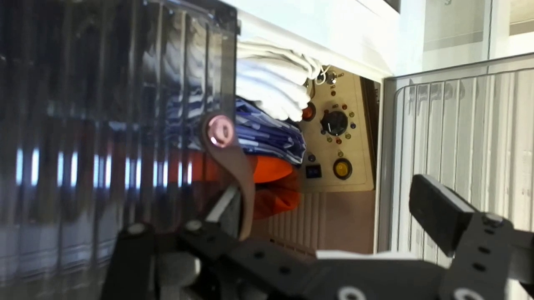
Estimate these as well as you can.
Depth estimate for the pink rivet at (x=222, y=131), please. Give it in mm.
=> Its depth is about 166 mm.
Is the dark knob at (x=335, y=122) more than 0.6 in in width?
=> Yes.
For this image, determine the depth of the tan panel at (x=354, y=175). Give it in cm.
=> 32.8 cm or so.
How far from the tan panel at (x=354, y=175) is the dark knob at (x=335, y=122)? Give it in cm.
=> Somewhere around 6.2 cm.
